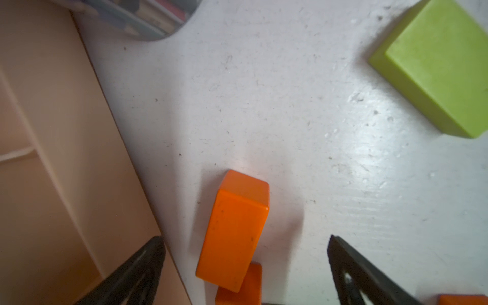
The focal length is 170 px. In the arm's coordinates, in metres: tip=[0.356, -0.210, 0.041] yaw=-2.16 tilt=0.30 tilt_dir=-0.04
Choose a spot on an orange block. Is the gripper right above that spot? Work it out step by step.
Orange block: pixel (234, 229)
Where the gripper would land: (244, 245)
Offset right in the picture: about -0.006 m
Offset up in the picture: about 0.009 m
Picture right, in the arm's axes = (cos(yaw), sin(yaw)) = (cos(-2.16), sin(-2.16)) = (-0.556, -0.831)
Picture up, in the arm's axes = (-sin(yaw), cos(yaw)) = (0.831, -0.556)
Move = offset right * picture right + offset up * picture up = -0.006 * (-0.556, -0.831) + 0.009 * (0.831, -0.556) = (0.011, 0.000) m
New position = tip + move = (0.356, -0.210) + (0.011, 0.000) = (0.367, -0.210) m
Distance to move = sqrt(0.011^2 + 0.000^2) = 0.011 m
Lined up (within 0.02 m)? 0.011 < 0.02, so yes
